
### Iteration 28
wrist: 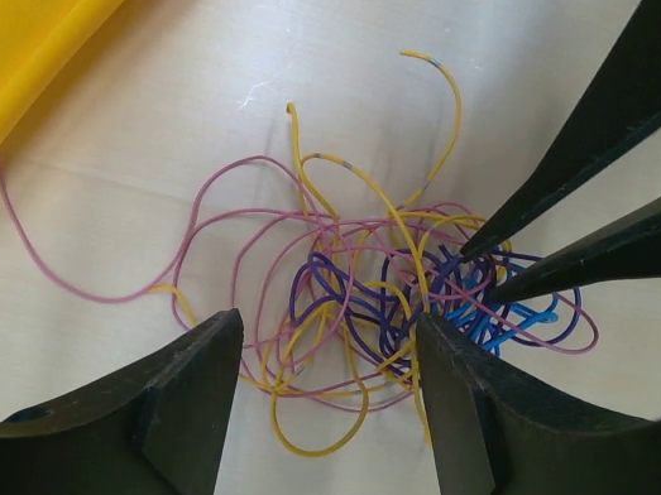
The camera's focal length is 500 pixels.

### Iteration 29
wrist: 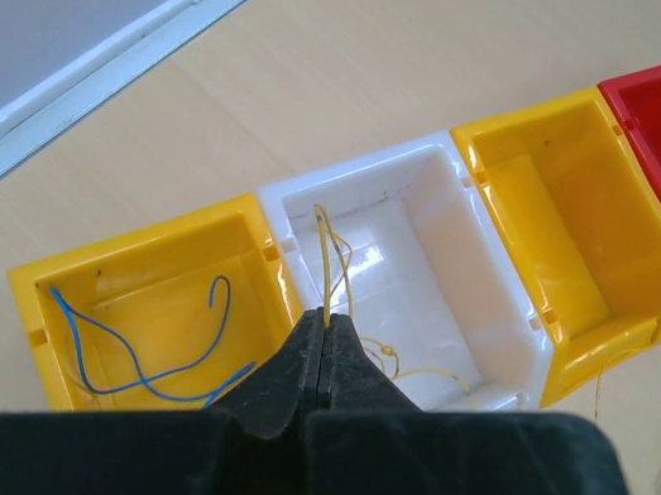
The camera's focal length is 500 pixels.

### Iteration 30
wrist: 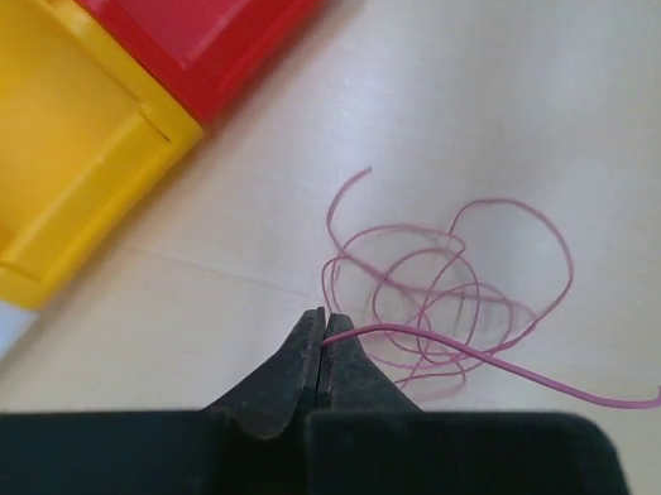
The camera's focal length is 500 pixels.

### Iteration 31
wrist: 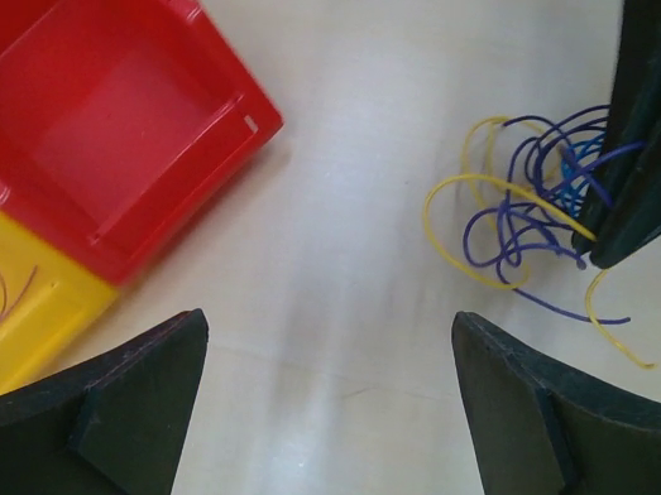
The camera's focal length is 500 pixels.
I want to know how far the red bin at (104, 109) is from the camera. approx. 29.6 centimeters
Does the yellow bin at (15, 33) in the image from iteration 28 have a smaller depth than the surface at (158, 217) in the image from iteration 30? yes
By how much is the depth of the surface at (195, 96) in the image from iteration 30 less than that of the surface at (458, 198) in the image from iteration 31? 3.8 centimeters
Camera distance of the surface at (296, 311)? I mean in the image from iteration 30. approx. 26.0 centimeters
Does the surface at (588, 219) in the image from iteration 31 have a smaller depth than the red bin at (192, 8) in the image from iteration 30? yes
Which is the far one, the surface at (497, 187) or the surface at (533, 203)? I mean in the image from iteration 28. the surface at (497, 187)
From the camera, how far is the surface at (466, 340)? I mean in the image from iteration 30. approx. 25.3 centimeters
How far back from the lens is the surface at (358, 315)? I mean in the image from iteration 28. approx. 19.9 centimeters
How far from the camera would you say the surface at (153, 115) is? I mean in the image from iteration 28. approx. 19.0 centimeters
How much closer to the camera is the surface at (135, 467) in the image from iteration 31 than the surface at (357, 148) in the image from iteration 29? 26.1 centimeters
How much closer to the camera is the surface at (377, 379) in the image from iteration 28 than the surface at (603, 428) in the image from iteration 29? 14.1 centimeters
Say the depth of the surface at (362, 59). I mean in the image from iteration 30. approx. 27.4 centimeters
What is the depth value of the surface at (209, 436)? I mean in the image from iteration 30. approx. 3.7 centimeters
